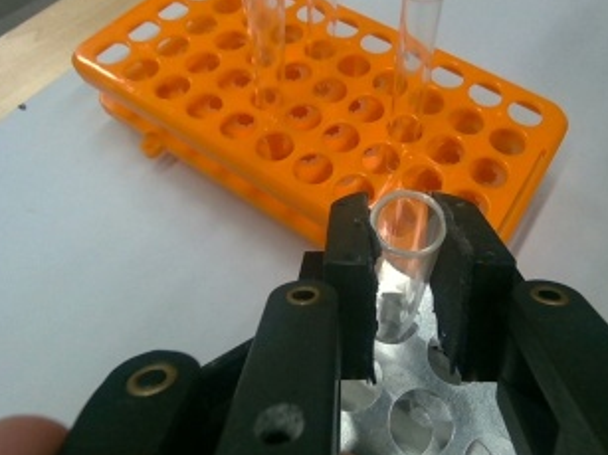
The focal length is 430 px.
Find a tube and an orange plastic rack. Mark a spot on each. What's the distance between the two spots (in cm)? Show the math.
Tube: pixel (422, 50), depth ~ 17.1 cm
Orange plastic rack: pixel (300, 157), depth ~ 19.9 cm
Offset across the image ~ 6.5 cm
Depth offset = 19.9 - 17.1 = 2.8 cm
Total distance = sqrt(offset across the image**2 + depth offset**2) = sqrt(6.5**2 + 2.8**2) = 7.1 cm
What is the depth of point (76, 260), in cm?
22.5
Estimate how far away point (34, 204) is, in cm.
24.0
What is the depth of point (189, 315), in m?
0.21
